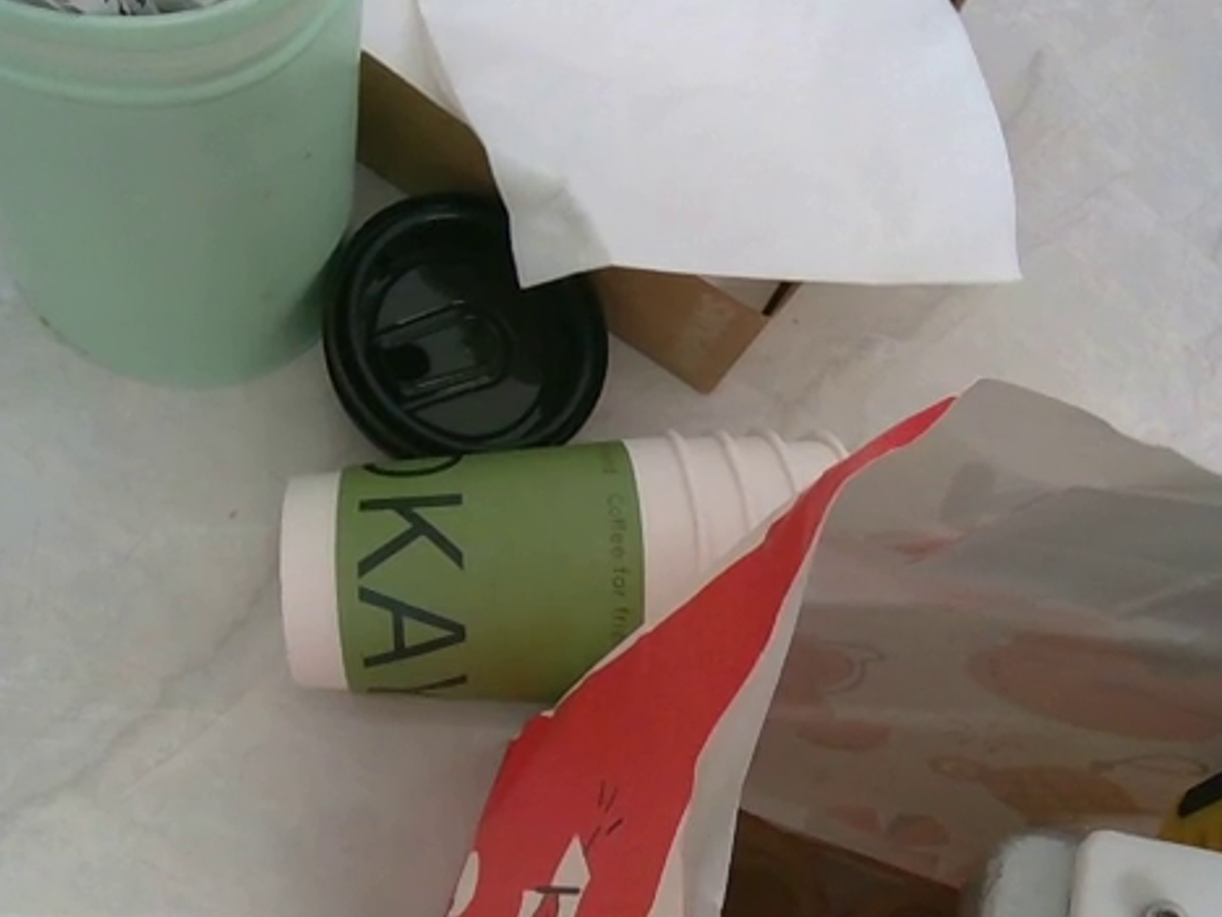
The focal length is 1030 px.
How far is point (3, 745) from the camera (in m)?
0.289
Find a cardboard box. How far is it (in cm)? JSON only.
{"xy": [688, 325], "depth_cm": 35.0}
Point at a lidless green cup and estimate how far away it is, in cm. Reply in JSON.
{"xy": [484, 573], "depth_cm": 27.0}
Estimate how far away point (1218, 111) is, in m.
0.512
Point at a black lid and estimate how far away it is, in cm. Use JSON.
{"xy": [450, 359], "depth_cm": 33.4}
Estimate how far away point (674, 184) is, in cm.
32.9
